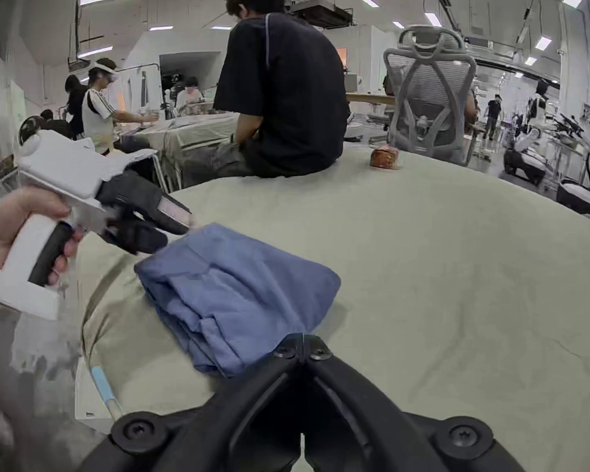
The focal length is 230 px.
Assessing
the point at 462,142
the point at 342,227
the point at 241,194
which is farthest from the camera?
the point at 462,142

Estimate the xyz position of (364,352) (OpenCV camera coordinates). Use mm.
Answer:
(69, 118, 211)

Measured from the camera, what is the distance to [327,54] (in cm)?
50.1

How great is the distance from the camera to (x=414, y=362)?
0.630 feet

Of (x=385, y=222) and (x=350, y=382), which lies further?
(x=385, y=222)

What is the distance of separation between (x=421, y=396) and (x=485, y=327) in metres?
0.127

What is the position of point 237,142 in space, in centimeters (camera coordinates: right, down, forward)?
(-16.1, -25.4, 59.9)

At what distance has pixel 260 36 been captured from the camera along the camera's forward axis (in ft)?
1.338

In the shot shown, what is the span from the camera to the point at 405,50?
793mm

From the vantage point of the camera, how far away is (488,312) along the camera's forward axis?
22.1 cm

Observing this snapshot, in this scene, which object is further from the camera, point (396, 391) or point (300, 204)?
point (300, 204)

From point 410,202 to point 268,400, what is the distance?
513mm

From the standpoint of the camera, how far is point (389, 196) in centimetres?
50.9

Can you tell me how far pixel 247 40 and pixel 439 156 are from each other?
3.424ft

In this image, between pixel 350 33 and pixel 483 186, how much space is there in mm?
5962

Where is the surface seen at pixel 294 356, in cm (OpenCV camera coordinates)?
(-0.1, 4.9, 8.7)

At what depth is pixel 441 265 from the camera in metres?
0.305

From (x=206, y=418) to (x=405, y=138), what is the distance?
132.1cm

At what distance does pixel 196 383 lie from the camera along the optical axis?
0.586ft

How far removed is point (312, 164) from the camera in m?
0.602

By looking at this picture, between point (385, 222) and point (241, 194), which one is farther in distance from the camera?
point (241, 194)

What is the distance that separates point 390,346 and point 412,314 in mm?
53

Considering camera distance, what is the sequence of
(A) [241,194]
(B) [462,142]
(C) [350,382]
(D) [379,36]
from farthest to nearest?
1. (D) [379,36]
2. (B) [462,142]
3. (A) [241,194]
4. (C) [350,382]
